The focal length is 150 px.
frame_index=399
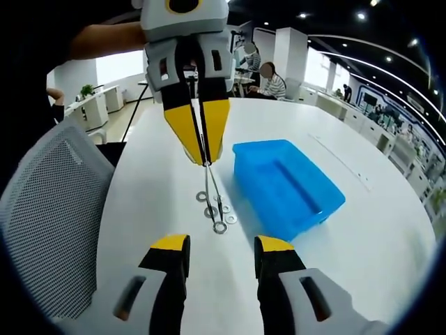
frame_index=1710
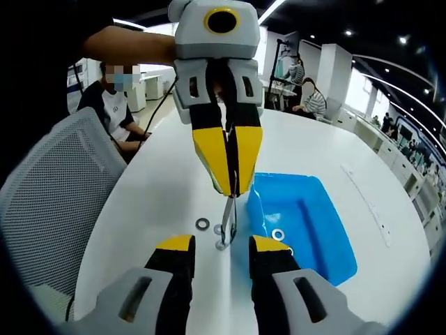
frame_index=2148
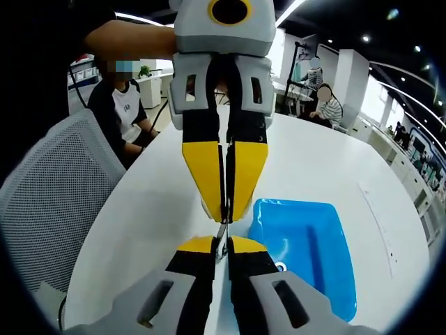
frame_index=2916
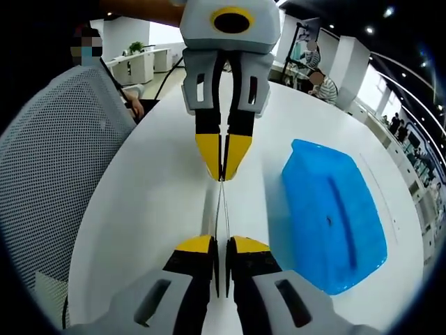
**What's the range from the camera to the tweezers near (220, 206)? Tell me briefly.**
Around 14.9 cm.

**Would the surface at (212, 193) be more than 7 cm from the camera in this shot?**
Yep

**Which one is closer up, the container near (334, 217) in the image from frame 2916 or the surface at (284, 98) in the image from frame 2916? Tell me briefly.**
That's the container near (334, 217) in the image from frame 2916.

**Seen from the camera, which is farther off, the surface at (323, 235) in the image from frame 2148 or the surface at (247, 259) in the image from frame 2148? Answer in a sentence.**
The surface at (323, 235) in the image from frame 2148 is further.

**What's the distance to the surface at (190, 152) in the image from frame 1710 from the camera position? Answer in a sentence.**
The surface at (190, 152) in the image from frame 1710 sits about 31.8 cm away.

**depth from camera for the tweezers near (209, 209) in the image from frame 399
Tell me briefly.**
20.3 cm, roughly.

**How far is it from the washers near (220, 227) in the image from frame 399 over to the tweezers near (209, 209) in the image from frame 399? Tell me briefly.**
3.3 cm or so.

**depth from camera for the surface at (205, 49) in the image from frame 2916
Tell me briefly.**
I'd say 9.7 cm.

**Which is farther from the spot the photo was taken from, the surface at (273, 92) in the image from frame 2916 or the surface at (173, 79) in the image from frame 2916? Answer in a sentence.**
That would be the surface at (173, 79) in the image from frame 2916.

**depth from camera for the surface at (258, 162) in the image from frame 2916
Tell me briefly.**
About 20.0 cm.

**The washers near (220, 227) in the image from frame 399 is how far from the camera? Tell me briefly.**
Estimated at 18.1 cm.

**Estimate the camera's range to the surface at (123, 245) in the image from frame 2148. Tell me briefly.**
Close to 14.4 cm.

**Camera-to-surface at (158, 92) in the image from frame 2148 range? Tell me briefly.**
283.3 cm or so.

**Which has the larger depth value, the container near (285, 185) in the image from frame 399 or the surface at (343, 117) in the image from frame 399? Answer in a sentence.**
The surface at (343, 117) in the image from frame 399 is farther.

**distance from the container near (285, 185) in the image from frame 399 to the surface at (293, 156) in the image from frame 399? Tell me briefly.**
That's roughly 5.8 cm.

